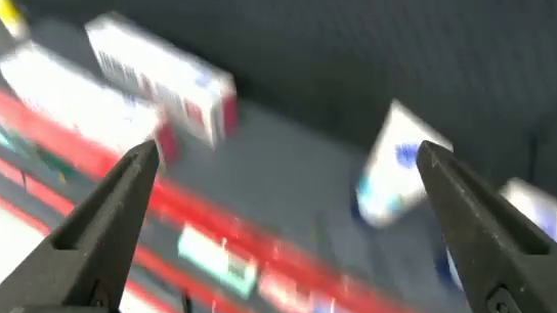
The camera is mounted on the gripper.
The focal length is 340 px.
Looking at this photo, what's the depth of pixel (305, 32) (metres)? around 0.510 m
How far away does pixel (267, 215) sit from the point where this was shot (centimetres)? around 33.4 cm
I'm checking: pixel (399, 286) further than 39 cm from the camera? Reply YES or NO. NO
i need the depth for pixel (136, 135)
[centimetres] around 30.5 cm
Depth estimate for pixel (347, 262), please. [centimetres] around 31.5 cm
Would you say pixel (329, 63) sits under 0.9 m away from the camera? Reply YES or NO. YES
